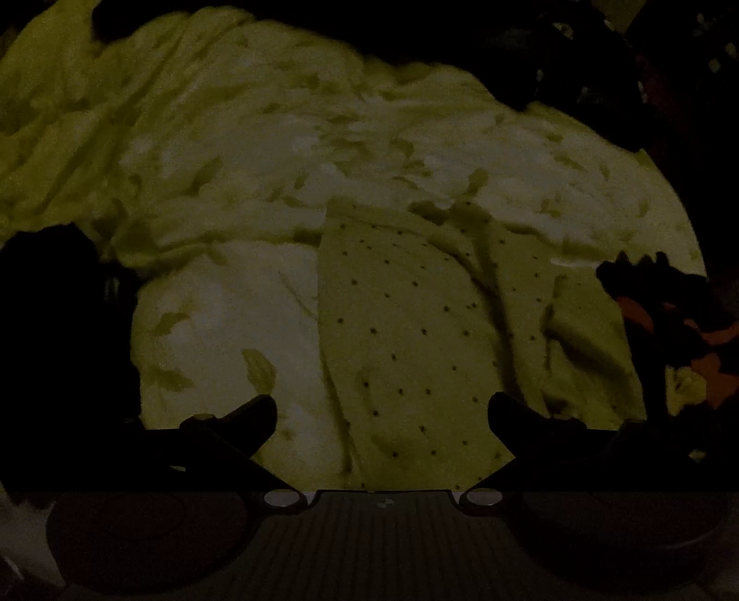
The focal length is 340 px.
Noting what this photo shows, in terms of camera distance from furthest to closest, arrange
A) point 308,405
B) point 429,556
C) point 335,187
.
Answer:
point 335,187 > point 308,405 > point 429,556

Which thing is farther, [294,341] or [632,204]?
[632,204]

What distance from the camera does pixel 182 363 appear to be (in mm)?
208

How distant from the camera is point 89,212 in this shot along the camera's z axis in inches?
11.05

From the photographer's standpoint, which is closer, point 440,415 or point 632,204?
point 440,415

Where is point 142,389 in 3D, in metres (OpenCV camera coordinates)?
(-0.166, 0.055, 0.203)

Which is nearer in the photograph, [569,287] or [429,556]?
[429,556]

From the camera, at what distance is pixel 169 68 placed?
308 millimetres

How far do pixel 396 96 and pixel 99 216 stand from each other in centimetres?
37.5

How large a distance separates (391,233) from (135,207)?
25.9cm

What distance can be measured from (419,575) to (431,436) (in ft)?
0.59

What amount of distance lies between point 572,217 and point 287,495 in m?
0.40

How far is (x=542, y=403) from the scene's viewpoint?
0.725ft

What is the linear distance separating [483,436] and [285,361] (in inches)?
5.53

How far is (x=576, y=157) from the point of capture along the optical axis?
1.220 ft

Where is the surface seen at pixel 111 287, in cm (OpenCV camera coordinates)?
(-25.2, -2.4, 25.9)

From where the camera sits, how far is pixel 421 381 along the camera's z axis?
0.23m

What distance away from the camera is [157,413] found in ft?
0.63

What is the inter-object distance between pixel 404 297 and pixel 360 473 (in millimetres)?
128

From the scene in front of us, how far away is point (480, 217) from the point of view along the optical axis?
0.30m

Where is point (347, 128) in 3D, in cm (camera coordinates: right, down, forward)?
(-2.9, -19.3, 32.7)

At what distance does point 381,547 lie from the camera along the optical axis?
47 millimetres

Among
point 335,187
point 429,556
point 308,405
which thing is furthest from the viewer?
point 335,187
